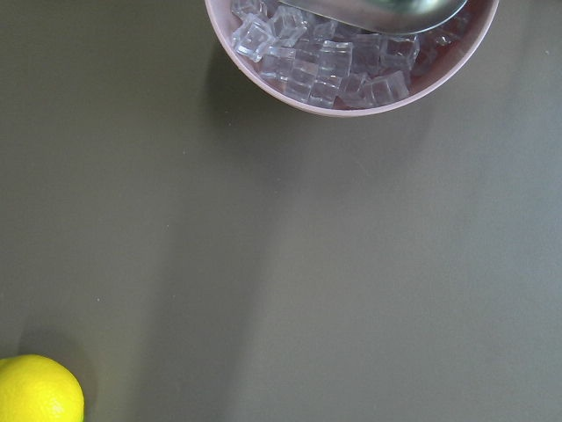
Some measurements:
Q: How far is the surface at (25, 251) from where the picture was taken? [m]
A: Looks like 0.383 metres.
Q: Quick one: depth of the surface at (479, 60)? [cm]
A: Around 36.0 centimetres.
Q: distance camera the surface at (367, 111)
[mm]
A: Around 270 millimetres.
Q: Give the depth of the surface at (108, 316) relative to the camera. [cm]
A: Its depth is about 37.9 centimetres.
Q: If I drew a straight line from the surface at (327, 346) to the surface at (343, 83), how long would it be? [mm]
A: 228 millimetres or so.
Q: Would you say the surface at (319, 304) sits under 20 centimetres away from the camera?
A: No.
